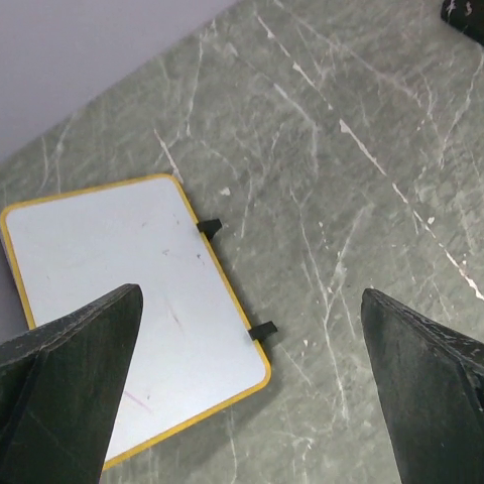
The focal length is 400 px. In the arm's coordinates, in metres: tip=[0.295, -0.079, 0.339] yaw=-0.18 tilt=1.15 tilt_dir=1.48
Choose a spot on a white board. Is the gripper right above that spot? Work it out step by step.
White board: pixel (79, 244)
Where the gripper would land: (318, 335)
Gap right in the picture ≈ -0.256 m
Gap up in the picture ≈ 0.096 m
Picture right, in the arm's axes = (cos(yaw), sin(yaw)) = (cos(-0.18), sin(-0.18)) = (0.984, -0.179)
Picture up, in the arm's axes = (-sin(yaw), cos(yaw)) = (0.179, 0.984)
Move = gap right × picture right + gap up × picture up = -0.256 × (0.984, -0.179) + 0.096 × (0.179, 0.984) = (-0.235, 0.140) m
New position = tip + move = (0.295, -0.079) + (-0.235, 0.140) = (0.060, 0.061) m
Distance to move = √((-0.235)² + 0.140²) = 0.274 m
Lined up (within 0.02 m)? 0.274 ≥ 0.02, so no
